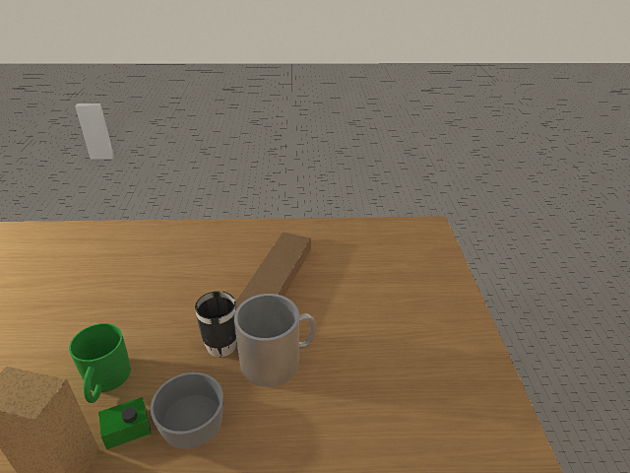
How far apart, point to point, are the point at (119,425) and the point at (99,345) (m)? 0.161 meters
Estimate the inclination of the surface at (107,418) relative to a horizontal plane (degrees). 0 degrees
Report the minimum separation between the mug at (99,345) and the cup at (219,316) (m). 0.113 meters
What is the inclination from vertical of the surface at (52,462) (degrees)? 0 degrees
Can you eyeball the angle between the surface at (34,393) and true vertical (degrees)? 90 degrees
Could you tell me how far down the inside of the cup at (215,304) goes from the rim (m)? 0.090 meters
